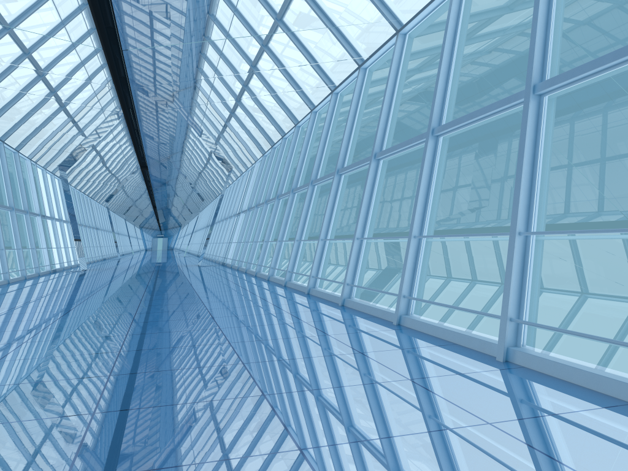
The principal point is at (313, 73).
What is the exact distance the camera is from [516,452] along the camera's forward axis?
233cm

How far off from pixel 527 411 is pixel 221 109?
1001cm

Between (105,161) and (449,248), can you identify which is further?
(449,248)

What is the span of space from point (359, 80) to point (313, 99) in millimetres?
2582

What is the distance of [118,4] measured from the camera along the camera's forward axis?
5.95 meters

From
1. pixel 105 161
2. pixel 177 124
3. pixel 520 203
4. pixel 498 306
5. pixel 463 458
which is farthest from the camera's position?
pixel 498 306

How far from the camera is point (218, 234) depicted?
2310 cm

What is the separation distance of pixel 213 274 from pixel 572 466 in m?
15.5

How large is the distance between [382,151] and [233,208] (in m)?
16.8

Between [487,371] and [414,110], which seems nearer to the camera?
[487,371]

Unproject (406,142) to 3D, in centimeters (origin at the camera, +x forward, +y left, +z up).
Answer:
(743, -133, -99)

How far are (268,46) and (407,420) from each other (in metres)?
6.33

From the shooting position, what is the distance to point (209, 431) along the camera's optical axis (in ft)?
8.85

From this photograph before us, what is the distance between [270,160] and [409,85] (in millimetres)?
21405

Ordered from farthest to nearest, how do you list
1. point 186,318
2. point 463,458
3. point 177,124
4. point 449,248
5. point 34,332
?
point 449,248 → point 177,124 → point 186,318 → point 34,332 → point 463,458

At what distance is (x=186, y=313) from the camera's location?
23.9ft

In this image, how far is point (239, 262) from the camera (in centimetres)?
1876

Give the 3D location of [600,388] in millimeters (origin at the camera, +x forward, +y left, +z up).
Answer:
(3164, -1743, -1918)

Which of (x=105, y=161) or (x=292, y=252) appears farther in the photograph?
(x=105, y=161)

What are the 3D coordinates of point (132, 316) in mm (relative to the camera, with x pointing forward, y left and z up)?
(7215, 2518, -3369)

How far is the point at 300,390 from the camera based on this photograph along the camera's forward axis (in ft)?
11.1

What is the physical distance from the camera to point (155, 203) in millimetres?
36591

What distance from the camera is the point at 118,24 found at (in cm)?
647
